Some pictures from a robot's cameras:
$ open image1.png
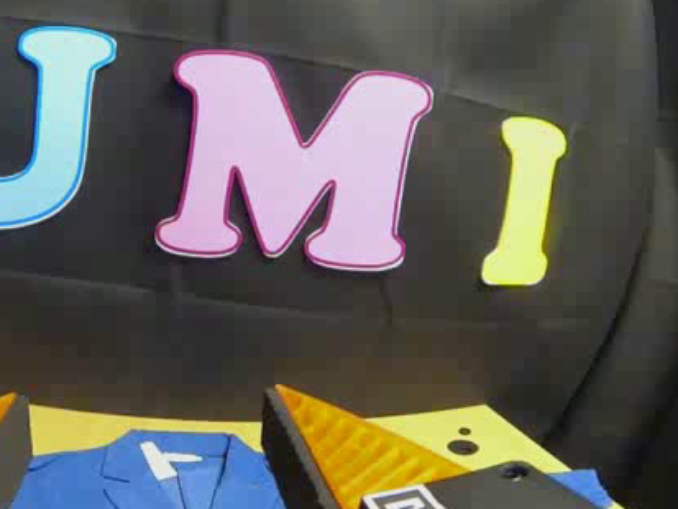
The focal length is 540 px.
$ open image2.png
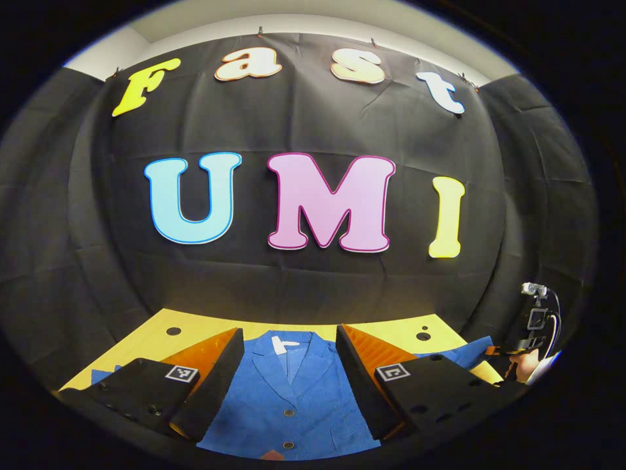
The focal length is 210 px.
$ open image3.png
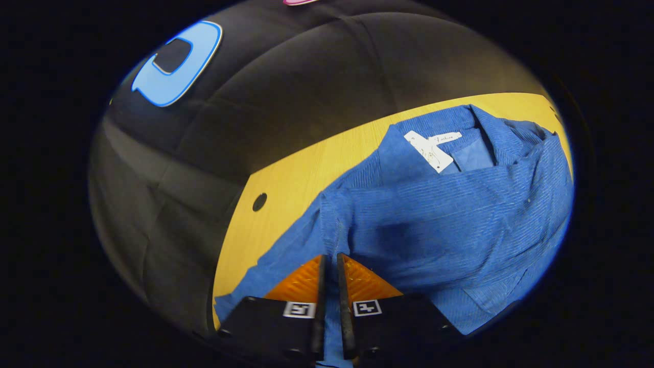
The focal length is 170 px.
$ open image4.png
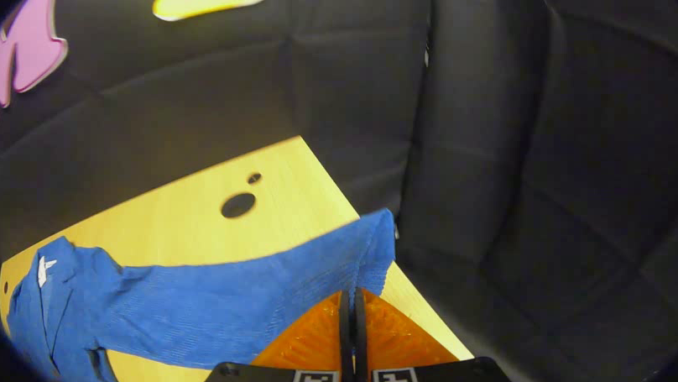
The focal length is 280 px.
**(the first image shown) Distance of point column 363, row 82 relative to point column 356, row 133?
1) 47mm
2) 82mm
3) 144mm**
2

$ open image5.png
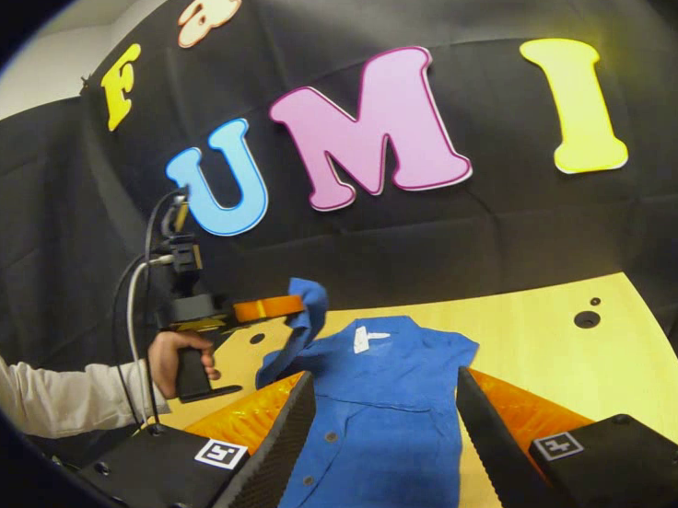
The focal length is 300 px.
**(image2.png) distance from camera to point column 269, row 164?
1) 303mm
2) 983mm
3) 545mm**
3

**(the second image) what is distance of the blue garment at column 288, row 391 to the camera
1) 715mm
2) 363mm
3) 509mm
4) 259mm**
2

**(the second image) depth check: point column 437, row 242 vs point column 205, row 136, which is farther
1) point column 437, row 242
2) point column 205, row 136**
1

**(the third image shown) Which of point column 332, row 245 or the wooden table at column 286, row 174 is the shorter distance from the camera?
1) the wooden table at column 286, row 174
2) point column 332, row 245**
2

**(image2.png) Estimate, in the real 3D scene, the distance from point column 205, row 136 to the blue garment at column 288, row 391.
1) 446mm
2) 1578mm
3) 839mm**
3

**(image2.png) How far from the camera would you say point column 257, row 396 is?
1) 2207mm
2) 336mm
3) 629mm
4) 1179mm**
2

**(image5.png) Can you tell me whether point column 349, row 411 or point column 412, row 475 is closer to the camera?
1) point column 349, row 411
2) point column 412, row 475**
2

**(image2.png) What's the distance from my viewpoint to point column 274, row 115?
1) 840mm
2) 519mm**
2

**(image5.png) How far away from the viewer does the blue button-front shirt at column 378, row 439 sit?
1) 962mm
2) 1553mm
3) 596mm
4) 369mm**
4

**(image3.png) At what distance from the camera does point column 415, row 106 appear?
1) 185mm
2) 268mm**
2

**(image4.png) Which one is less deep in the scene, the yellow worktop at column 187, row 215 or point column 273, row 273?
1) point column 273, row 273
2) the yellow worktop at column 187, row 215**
1

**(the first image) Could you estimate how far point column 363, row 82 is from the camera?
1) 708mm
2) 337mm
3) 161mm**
1

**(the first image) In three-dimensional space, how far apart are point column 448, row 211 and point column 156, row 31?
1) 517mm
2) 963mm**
1

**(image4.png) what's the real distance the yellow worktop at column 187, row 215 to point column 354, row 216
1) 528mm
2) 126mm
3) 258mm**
3

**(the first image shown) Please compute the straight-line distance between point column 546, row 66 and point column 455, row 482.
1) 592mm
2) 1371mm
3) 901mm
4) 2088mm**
3

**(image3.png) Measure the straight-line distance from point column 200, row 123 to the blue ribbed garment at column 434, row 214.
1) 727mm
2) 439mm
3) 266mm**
2

